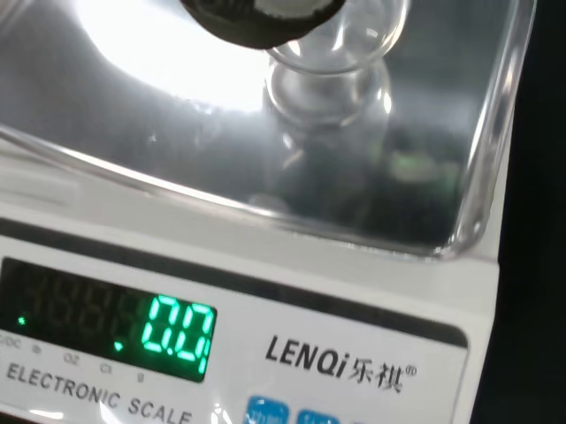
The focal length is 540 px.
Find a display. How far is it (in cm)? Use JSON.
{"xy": [154, 331], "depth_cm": 17.7}
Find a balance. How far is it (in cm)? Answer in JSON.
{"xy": [250, 234], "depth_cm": 17.2}
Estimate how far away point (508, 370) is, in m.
0.185
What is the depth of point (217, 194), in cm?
16.1
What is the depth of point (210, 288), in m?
0.172
